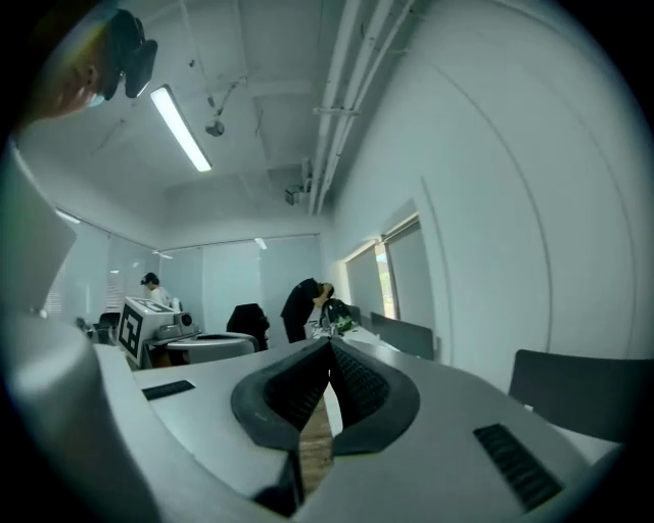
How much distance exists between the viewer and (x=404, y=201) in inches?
38.51

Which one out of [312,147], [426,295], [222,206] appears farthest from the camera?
[222,206]

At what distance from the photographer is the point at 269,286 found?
8.340ft

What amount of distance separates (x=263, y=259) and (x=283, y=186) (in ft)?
4.995

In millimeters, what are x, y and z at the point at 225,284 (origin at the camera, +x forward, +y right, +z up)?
(2372, -1859, -369)

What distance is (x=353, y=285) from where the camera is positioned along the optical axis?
2495 mm

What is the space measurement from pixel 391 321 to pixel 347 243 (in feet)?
4.311

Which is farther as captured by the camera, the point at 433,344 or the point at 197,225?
the point at 197,225

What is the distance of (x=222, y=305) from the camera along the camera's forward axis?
2.306 metres

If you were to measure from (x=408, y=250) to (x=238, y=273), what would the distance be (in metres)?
2.610

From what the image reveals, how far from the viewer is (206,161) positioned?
1295mm

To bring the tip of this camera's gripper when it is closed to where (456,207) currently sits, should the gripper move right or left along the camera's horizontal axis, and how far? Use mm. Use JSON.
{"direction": "right", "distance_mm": 624}

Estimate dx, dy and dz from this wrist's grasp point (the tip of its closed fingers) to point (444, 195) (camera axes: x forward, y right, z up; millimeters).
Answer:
(557, 603, 412)

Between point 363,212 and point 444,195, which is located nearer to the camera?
point 444,195

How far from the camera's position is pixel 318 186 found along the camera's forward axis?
221.0 centimetres

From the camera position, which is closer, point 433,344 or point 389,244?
point 433,344

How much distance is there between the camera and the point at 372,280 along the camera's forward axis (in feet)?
6.055

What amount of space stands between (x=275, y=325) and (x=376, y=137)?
2943 millimetres

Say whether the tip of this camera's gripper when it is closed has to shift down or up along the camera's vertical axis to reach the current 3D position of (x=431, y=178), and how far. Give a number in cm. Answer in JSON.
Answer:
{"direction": "up", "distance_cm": 54.0}

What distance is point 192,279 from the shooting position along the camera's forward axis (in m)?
2.230

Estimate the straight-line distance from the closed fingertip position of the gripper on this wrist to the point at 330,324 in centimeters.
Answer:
166.2

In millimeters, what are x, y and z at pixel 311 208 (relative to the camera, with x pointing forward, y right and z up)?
(2628, -355, 975)

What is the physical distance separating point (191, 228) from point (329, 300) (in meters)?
2.940

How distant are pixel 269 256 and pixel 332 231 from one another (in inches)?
49.91

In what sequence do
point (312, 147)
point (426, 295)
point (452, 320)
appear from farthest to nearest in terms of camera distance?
point (312, 147), point (426, 295), point (452, 320)

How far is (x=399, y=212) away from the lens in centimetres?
106.5

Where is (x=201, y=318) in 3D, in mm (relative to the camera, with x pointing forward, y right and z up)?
(2177, -2312, -979)
